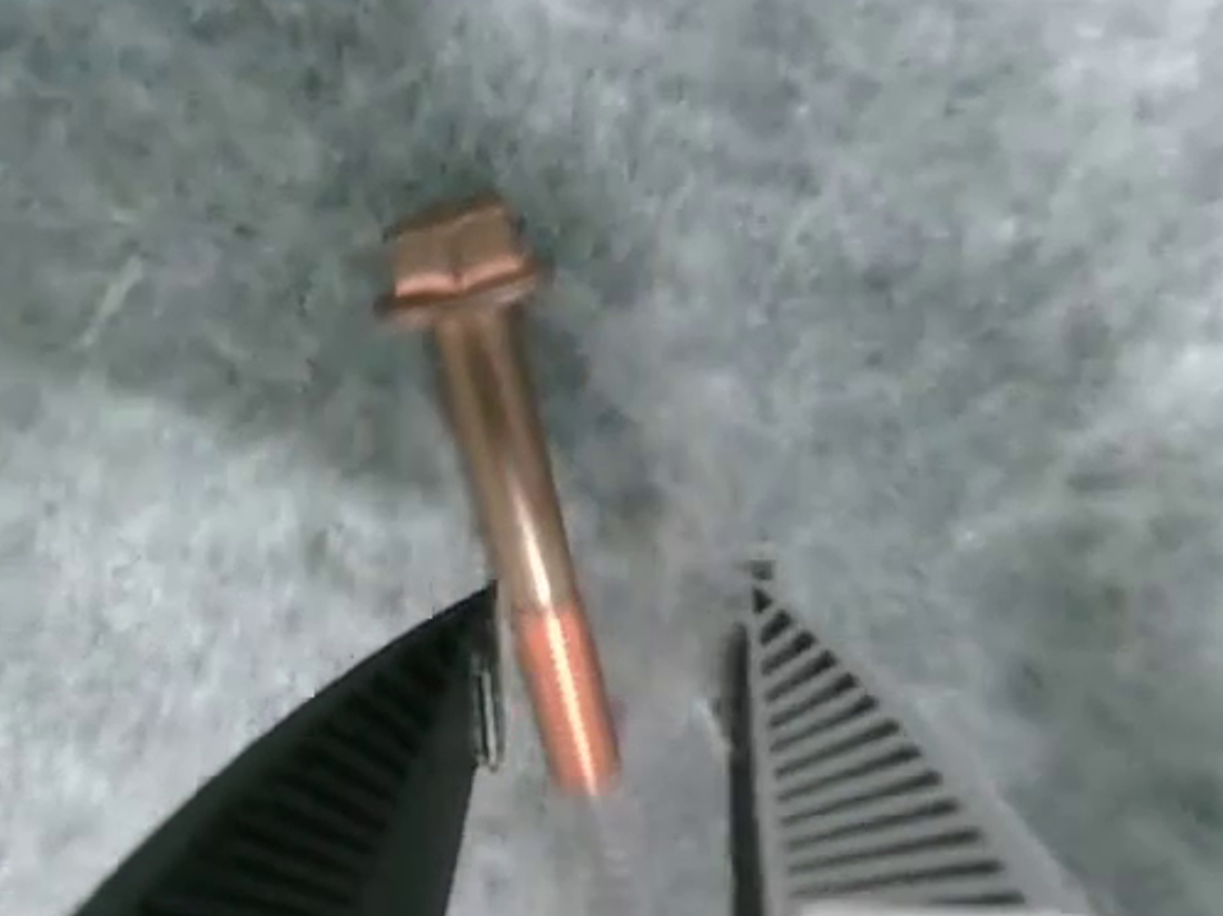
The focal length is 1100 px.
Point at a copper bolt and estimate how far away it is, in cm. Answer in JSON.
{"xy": [465, 271], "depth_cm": 12.3}
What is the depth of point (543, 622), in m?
0.14
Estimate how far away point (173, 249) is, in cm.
12.8
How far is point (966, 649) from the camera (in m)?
0.15
